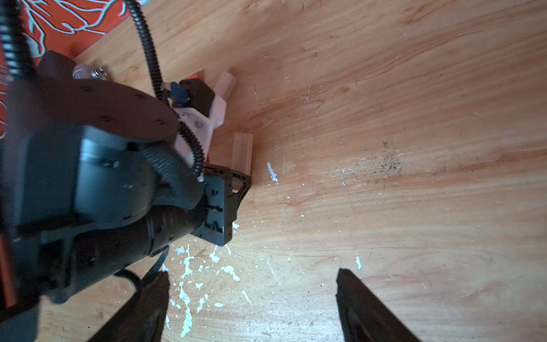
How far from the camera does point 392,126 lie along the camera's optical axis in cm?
25.7

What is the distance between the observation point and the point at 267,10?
1.084 ft

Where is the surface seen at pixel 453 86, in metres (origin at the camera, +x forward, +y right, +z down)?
(0.241, 0.187, -0.083)

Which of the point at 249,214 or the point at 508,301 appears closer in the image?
the point at 508,301

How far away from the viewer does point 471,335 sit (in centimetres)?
22.0

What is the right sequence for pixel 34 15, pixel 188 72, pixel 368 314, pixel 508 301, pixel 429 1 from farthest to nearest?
1. pixel 34 15
2. pixel 188 72
3. pixel 429 1
4. pixel 508 301
5. pixel 368 314

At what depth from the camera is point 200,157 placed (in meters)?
0.174

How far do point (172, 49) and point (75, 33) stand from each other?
1.168ft

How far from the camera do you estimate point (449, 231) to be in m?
0.232

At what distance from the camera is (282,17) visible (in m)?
0.320

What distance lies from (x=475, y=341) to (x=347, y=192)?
0.159 metres

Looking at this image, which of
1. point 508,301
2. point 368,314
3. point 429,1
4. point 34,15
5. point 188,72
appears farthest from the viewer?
point 34,15

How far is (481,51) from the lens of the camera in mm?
236

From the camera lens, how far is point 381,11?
0.893 ft

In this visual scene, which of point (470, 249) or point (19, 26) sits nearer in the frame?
point (19, 26)

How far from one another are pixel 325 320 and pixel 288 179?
0.157 meters

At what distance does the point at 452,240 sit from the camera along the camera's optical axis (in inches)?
9.08

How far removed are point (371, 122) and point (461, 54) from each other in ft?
0.344

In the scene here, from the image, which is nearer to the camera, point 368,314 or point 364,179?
point 368,314

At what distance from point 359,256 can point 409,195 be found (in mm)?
82

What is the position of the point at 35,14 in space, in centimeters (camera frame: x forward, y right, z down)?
(44.0, -56.8, -34.6)

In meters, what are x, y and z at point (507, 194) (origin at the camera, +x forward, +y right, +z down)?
(0.220, 0.213, 0.019)

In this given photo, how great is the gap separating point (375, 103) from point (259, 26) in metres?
0.211
